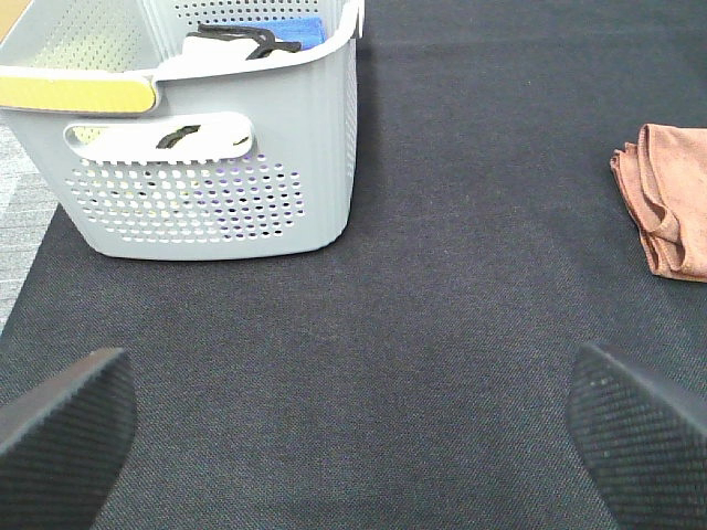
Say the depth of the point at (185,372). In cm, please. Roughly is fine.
I'd say 39 centimeters.
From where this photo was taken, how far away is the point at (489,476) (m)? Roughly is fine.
Estimated at 0.34 meters.
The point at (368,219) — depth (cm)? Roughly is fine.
Estimated at 48 centimeters.
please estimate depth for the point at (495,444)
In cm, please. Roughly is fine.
It's about 35 centimeters away.
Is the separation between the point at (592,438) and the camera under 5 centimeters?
no
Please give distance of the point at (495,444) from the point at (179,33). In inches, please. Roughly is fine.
My estimate is 21 inches.
